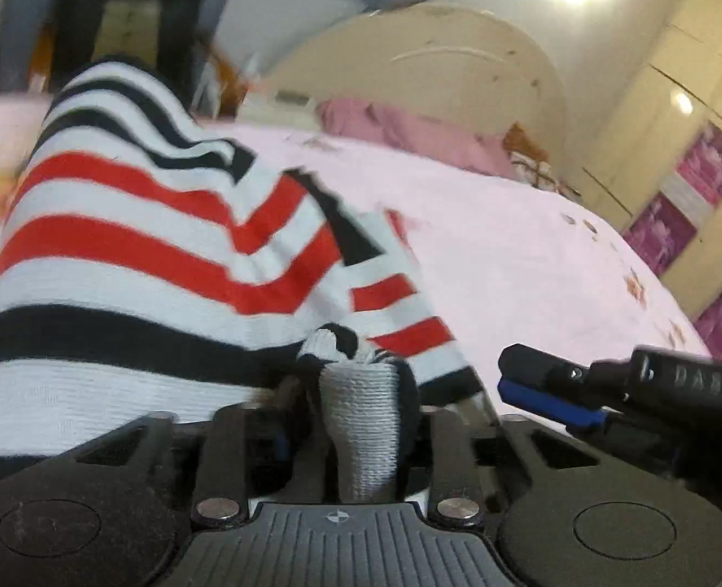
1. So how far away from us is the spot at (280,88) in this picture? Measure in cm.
148.0 centimeters
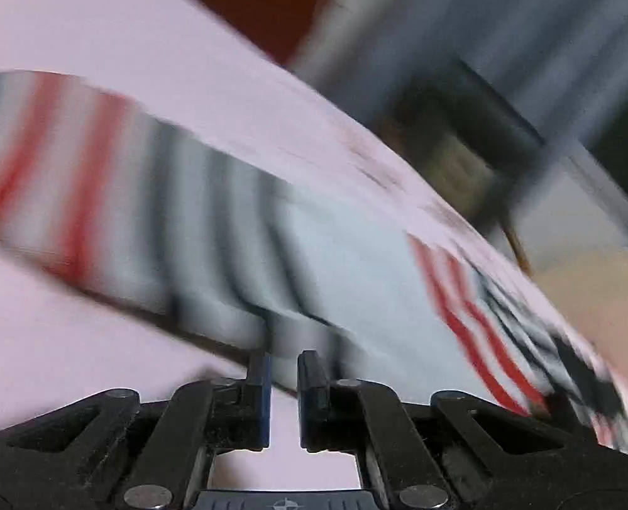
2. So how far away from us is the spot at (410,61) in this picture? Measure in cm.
146.1 centimeters
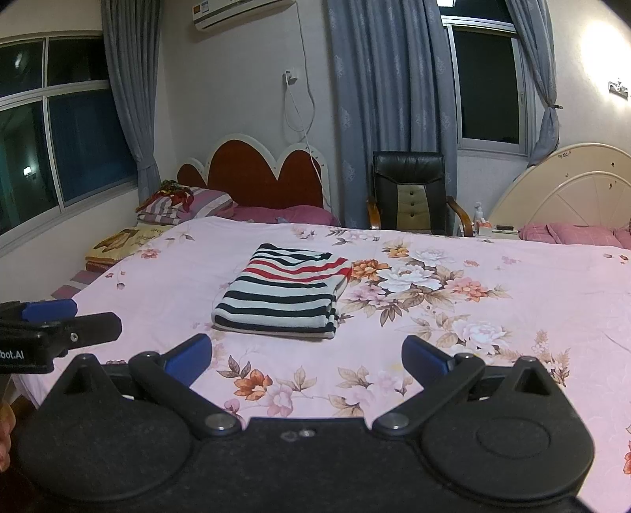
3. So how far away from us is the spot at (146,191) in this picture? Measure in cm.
215.9 centimeters
